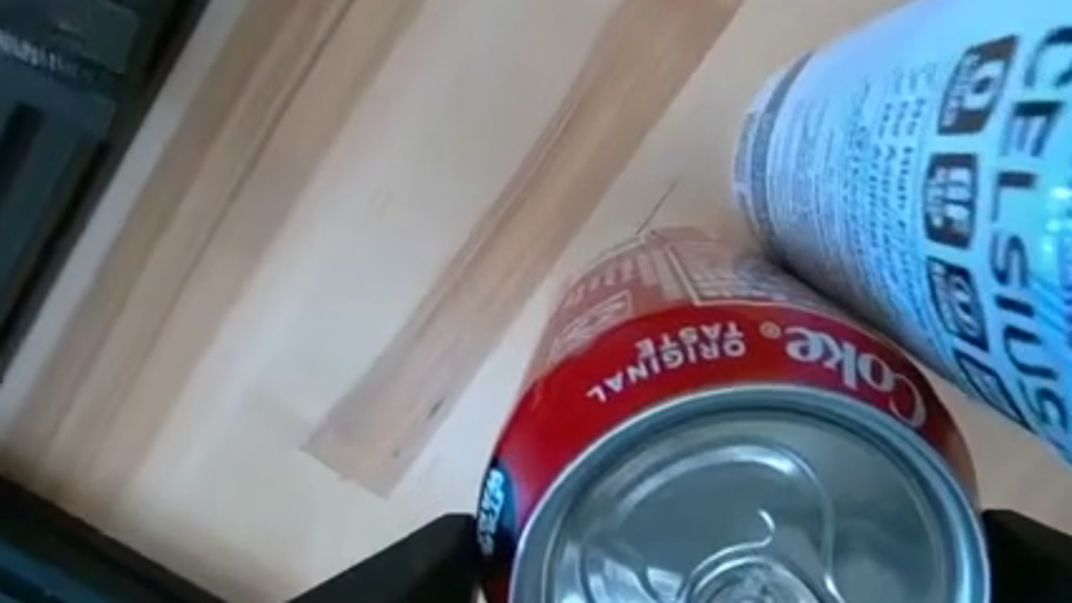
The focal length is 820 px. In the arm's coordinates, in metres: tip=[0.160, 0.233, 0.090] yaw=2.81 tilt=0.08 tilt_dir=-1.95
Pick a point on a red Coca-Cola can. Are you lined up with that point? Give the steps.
Red Coca-Cola can: pixel (725, 546)
Going straight down, the gripper lands at: (731, 556)
Error right in the picture ≈ -0.003 m
Error up in the picture ≈ 0.009 m
Picture right, in the arm's axes = (cos(yaw), sin(yaw)) = (cos(2.81), sin(2.81)) = (-0.946, 0.326)
Picture up, in the arm's axes = (-sin(yaw), cos(yaw)) = (-0.326, -0.946)
Move = error right * picture right + error up * picture up = -0.003 * (-0.946, 0.326) + 0.009 * (-0.326, -0.946) = (0.000, -0.009) m
New position = tip + move = (0.160, 0.233) + (0.000, -0.009) = (0.160, 0.224) m
Length of the move = sqrt(0.000^2 + (-0.009)^2) = 0.009 m
Lined up (within 0.02 m)? 0.009 < 0.02, so yes
